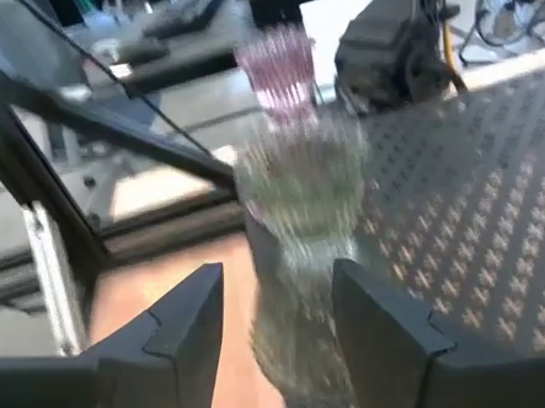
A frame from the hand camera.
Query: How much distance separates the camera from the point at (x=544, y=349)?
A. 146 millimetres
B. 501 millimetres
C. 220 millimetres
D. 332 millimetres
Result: A
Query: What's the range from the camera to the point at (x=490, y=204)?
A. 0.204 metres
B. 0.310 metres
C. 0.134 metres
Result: A
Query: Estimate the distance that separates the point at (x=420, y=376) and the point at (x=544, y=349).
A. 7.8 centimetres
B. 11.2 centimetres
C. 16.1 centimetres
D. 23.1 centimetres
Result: B
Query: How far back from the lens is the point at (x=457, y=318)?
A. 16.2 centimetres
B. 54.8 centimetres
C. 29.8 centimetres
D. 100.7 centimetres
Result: A
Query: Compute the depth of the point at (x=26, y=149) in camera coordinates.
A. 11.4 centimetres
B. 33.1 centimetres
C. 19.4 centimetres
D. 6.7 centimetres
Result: B
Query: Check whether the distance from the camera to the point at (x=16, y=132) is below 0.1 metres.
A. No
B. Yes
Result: A
